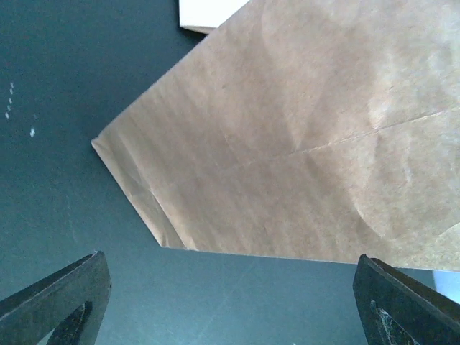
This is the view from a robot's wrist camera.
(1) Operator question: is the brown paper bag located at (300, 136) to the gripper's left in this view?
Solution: No.
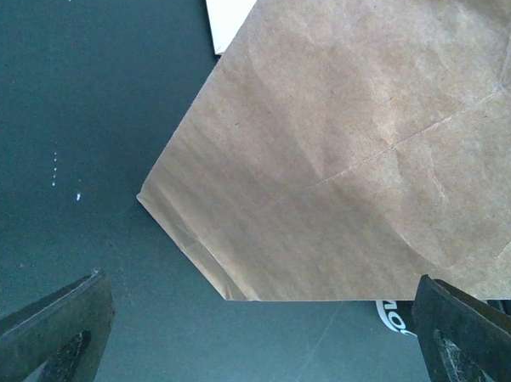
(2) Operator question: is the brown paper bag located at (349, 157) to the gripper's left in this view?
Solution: No.
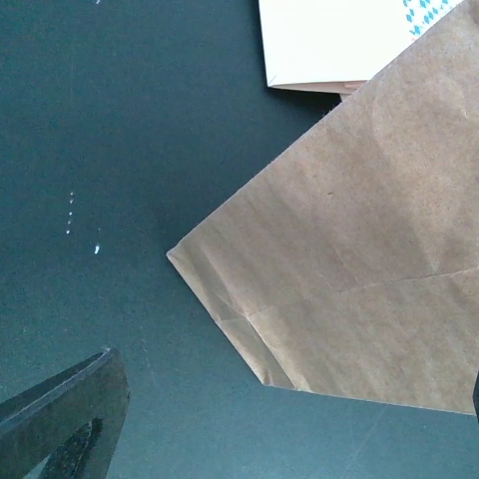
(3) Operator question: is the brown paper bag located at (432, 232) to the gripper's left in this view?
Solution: No.
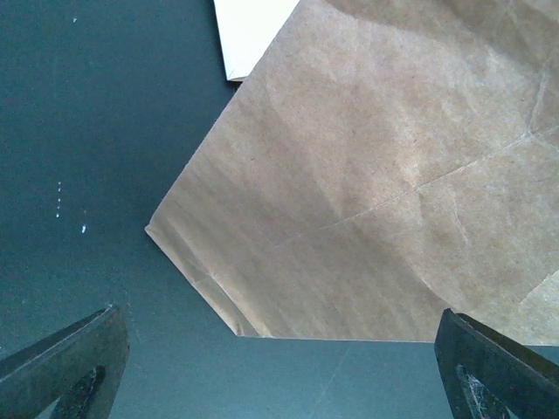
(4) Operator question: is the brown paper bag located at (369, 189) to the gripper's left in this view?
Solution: No.
